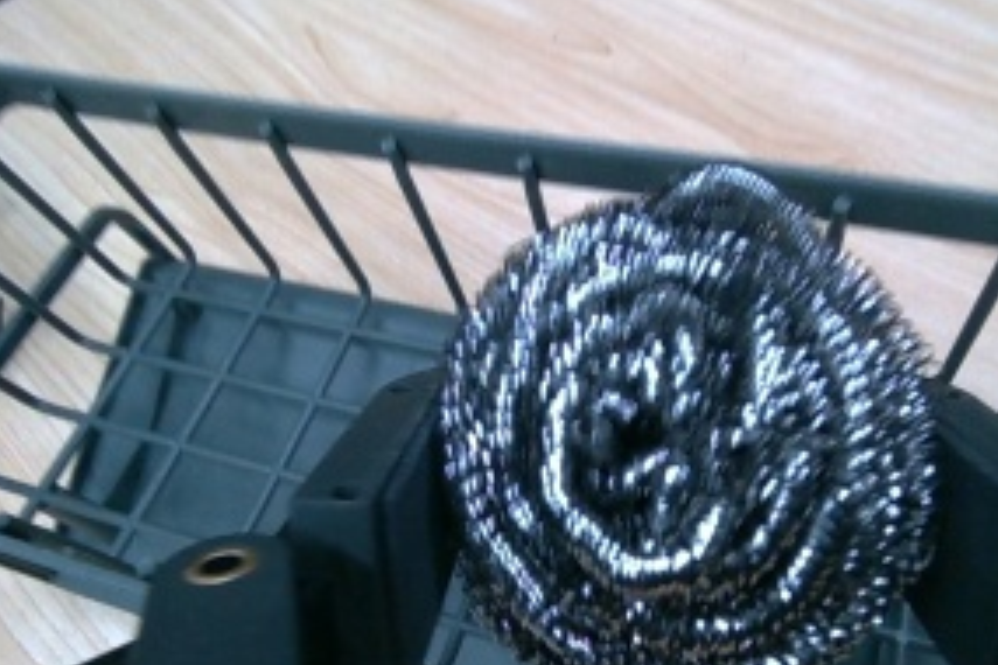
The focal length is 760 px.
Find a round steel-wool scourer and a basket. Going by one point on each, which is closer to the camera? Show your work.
Round steel-wool scourer: at (684, 404), depth ≈ 7.3 cm
Basket: at (201, 334), depth ≈ 20.7 cm
Comparison: 7.3 < 20.7
Closer to the camera: round steel-wool scourer
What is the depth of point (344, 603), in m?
0.071
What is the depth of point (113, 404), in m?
0.200
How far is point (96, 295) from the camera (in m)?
0.267
